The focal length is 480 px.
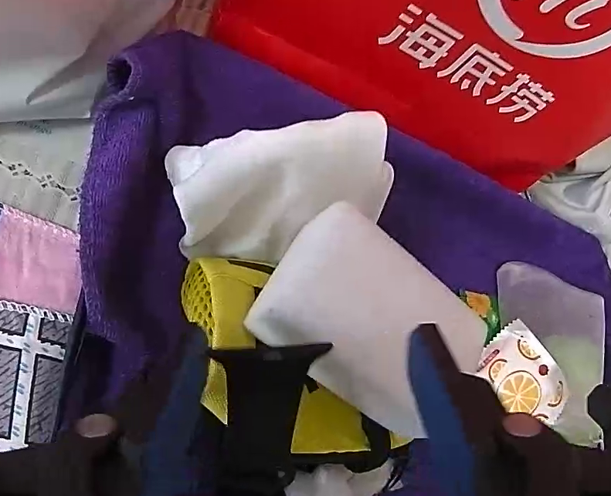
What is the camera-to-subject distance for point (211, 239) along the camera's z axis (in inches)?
6.28

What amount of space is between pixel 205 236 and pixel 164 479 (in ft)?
0.30

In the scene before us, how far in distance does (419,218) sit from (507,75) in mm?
96

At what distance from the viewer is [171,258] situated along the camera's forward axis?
0.610ft

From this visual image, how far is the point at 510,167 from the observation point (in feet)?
0.88

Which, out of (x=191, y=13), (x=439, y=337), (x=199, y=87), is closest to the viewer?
(x=439, y=337)

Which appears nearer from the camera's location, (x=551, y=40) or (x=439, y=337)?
(x=439, y=337)

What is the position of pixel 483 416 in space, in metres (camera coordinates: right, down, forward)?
(0.034, 0.033, 0.084)

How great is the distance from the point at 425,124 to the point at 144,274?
0.16 meters

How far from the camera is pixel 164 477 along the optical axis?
0.252 ft

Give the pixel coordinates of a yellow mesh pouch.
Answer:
(216, 303)

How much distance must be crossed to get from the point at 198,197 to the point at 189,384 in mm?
64

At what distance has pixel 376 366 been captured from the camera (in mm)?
149

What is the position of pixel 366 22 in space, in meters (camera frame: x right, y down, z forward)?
(0.026, -0.096, 0.185)

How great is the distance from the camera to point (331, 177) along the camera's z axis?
0.17 metres

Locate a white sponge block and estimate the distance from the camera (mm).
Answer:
(355, 303), 147 mm

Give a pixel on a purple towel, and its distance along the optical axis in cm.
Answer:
(139, 172), 16.8 cm

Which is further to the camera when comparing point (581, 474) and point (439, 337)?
point (439, 337)

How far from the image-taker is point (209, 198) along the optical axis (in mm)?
144

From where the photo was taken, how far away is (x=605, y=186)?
0.30 m
